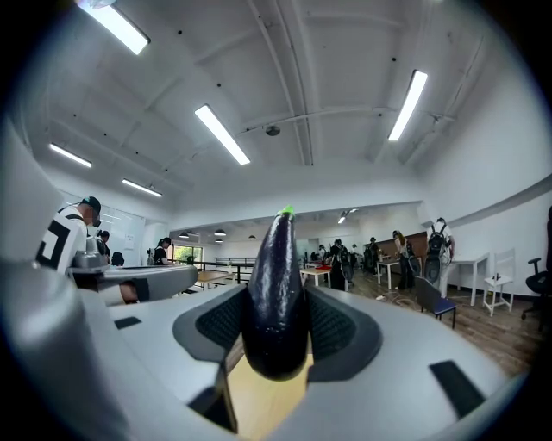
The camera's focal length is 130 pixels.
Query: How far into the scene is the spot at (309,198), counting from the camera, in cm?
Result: It's about 307.6 centimetres away.
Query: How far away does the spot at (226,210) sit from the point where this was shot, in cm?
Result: That's 364.7 centimetres.
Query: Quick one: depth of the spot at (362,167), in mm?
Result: 2875 millimetres from the camera.
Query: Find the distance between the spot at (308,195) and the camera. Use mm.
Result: The camera is 3097 millimetres from the spot at (308,195).
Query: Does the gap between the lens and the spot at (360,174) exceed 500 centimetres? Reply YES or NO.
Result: NO
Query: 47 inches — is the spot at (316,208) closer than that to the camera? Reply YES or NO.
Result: NO
